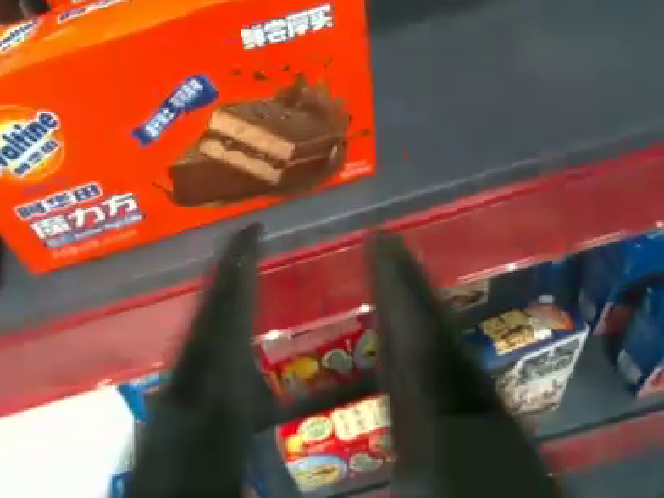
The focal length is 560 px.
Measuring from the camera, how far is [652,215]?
0.279m

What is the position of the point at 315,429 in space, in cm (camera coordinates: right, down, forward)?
(-1.7, 18.0, 54.7)

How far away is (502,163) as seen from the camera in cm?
26.6

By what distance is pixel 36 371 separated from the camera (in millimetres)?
254

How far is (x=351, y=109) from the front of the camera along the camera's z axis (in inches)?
9.59

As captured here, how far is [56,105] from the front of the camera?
0.677 ft

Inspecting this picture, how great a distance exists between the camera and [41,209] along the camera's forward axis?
0.780 ft

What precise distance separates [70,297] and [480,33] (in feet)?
0.879

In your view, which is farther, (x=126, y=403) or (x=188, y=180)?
(x=126, y=403)

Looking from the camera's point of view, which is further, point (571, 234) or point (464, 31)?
point (464, 31)

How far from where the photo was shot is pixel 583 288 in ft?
2.130

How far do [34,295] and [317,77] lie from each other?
17.2cm

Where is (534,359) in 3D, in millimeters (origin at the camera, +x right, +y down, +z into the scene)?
(175, 97, 502)

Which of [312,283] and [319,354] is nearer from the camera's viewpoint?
[312,283]

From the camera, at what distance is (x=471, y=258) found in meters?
0.271

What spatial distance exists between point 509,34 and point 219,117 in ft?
0.612

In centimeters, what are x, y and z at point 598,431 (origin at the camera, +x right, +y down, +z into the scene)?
(27.3, 18.8, 59.5)

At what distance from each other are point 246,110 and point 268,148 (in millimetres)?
22

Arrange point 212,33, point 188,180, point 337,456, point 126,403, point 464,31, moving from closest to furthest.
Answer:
point 212,33 → point 188,180 → point 464,31 → point 337,456 → point 126,403

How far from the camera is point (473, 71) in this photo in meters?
0.311

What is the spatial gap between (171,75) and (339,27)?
0.066m

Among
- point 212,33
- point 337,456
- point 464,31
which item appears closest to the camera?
point 212,33

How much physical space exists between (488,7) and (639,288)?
0.368 metres
